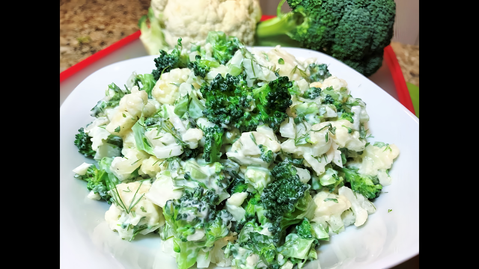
the dark green broccoli bud at (x=283, y=197) camera depth: 0.208 m
the cauliflower floret at (x=135, y=211) depth estimate: 0.219 m
viewer distance to the broccoli floret at (x=241, y=100): 0.229 m
estimated depth of pixel (x=122, y=178): 0.242 m
pixel (x=197, y=227) depth (from camera): 0.204 m
estimated 3D distance, the broccoli floret at (x=241, y=100) to the dark green broccoli bud at (x=283, y=197): 0.060 m
